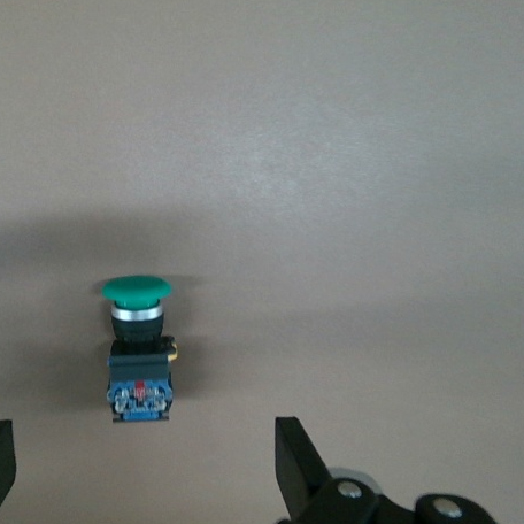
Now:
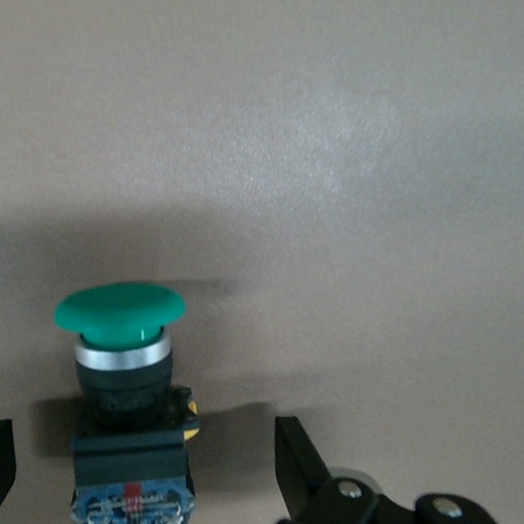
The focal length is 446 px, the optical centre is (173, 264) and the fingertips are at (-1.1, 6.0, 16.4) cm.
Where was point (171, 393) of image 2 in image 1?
[162, 337]
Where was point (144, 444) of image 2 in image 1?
[146, 361]
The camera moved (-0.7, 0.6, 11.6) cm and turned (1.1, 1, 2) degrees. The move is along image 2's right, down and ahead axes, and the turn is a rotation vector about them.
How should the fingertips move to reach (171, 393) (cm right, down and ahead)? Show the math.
Match in image 1: (162, 337)
Lens distortion: small
Corrected for the turn = (162, 337) rotated by (-1.1, -1, -2) degrees = (157, 346)
Shift in y = 346 - 393 = -47 px
Pixels from centre = 346 - 264 = 82 px
Depth = (focal length * move down - pixels from centre * move ahead) / shift = (446 * 0.6 - 82 * 11.6) / (-47) = (267.6 - 951.2) / (-47) = -683.6 / (-47) = 14.5 cm
Right of the camera = (x - centre x) * depth / focal length = (171 - 173) * 14.5 / 446 = -0.1 cm
Down from the camera = (y - centre y) * depth / focal length = (393 - 264) * 14.5 / 446 = 4.2 cm
Offset = (right, down, depth) - fingertips = (-0.1, 4.2, 14.5) - (-1.1, 6.0, 16.4) = (1.0, -1.8, -1.9) cm
Between the fingers? no
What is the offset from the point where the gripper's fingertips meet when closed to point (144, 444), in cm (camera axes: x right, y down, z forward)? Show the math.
Match in image 1: (146, 361)
Lens distortion: small
Corrected for the turn = (146, 361) rotated by (-1.1, -1, -2) degrees = (142, 371)
Shift in y = 371 - 444 = -73 px
Pixels from centre = 371 - 264 = 107 px
Depth = (focal length * move down - pixels from centre * move ahead) / shift = (446 * 0.6 - 107 * 11.6) / (-73) = (267.6 - 1241.2) / (-73) = -973.6 / (-73) = 13.3 cm
Right of the camera = (x - centre x) * depth / focal length = (144 - 173) * 13.3 / 446 = -0.9 cm
Down from the camera = (y - centre y) * depth / focal length = (444 - 264) * 13.3 / 446 = 5.4 cm
Offset = (right, down, depth) - fingertips = (-0.9, 5.4, 13.3) - (-1.1, 6.0, 16.4) = (0.2, -0.6, -3.1) cm
Between the fingers? maybe
